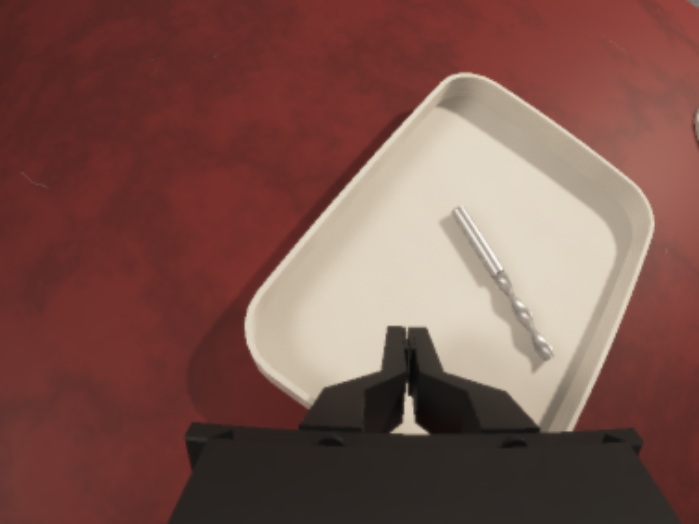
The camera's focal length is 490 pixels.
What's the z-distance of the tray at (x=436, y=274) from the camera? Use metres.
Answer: Roughly 0.180 metres
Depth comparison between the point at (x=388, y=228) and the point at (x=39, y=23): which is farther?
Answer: The point at (x=39, y=23)
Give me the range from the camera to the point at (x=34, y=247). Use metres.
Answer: Roughly 0.168 metres
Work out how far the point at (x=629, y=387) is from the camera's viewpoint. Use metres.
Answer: Roughly 0.174 metres
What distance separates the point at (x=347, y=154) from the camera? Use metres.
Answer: Roughly 0.199 metres
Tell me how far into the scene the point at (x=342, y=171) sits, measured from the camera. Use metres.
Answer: Roughly 0.196 metres
